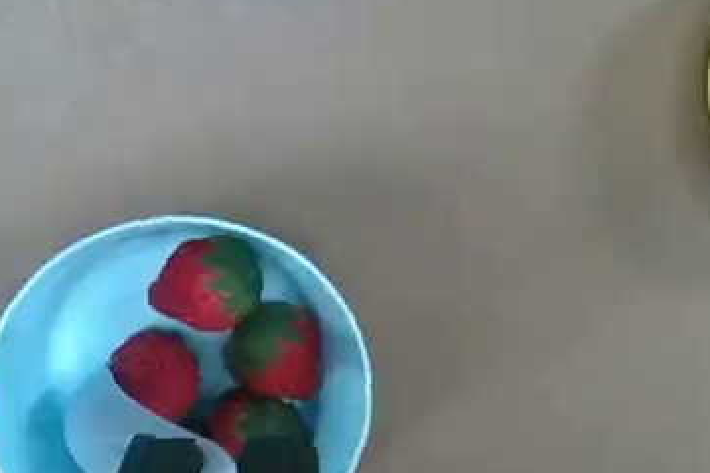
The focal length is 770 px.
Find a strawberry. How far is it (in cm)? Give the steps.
Pixel: (208, 286)
Endpoints: (168, 260), (256, 304)
Span in the image = √((256 - 168)² + (304 - 260)²) = 98 px
Real span ≈ 3.2 cm
Distance = focal length · real span / span in the image = 770 · 3.2 / 98 = 25.1 cm
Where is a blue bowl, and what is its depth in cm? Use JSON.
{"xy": [79, 306], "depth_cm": 25.9}
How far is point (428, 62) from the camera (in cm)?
27.5
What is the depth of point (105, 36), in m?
0.259
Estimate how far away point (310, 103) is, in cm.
27.2
